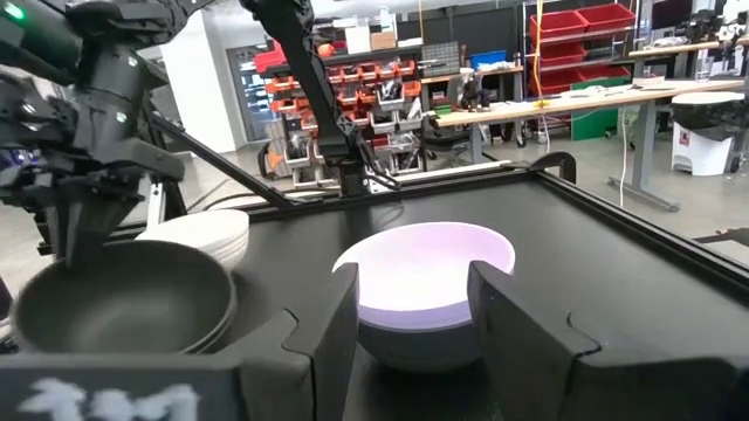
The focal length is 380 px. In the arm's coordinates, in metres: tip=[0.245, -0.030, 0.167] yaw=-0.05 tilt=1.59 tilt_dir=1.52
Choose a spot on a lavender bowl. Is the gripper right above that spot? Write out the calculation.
Lavender bowl: at (427, 287)
Spot straight below the gripper: below the image
Offset right in the image ≈ 0.019 m
Offset up in the image ≈ 0.218 m
Image right, in the arm's axes = (cos(yaw), sin(yaw)) = (cos(-0.05), sin(-0.05)) = (0.999, -0.050)
Image up, in the arm's axes = (-sin(yaw), cos(yaw)) = (0.050, 0.999)
Move = offset right * image right + offset up * image up = 0.019 * (0.999, -0.050) + 0.218 * (0.050, 0.999) = (0.030, 0.217) m
Goal = tip + move = (0.245, -0.030) + (0.030, 0.217) = (0.275, 0.187) m
Distance to move = sqrt(0.030^2 + 0.217^2) = 0.219 m
Lined up (within 0.02 m)? 0.219 >= 0.02, so no
